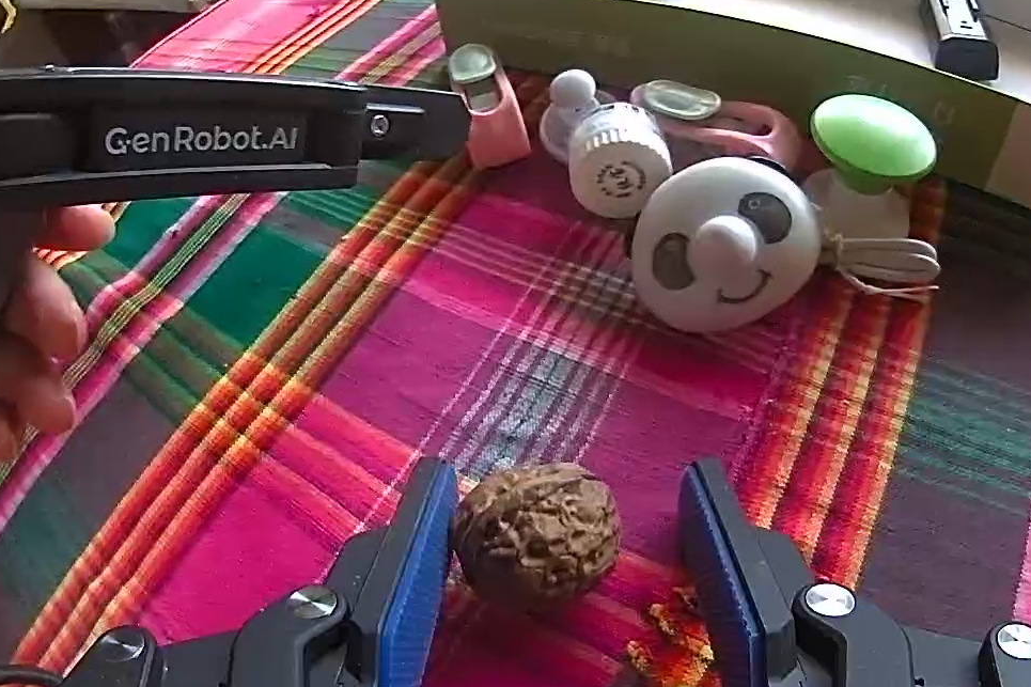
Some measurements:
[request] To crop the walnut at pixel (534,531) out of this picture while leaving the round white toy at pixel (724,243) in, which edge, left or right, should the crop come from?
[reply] left
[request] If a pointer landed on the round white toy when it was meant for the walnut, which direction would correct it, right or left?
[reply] left
